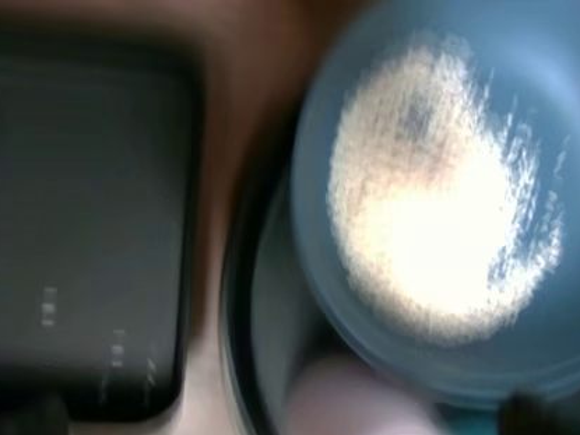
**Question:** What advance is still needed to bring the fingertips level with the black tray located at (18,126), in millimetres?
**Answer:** About 164 millimetres.

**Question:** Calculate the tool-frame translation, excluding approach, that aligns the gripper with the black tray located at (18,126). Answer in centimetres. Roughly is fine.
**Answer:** The gripper should go 14 centimetres to the left and 3 centimetres up.

